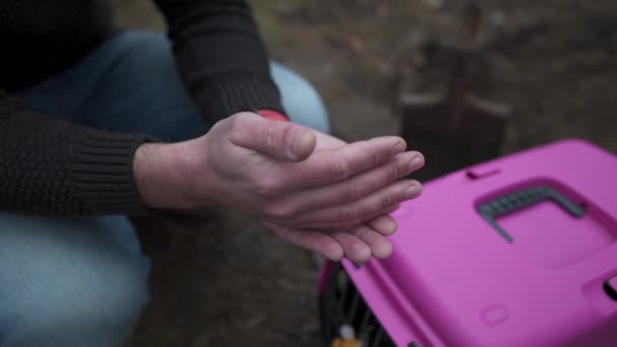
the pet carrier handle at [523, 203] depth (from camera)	580mm
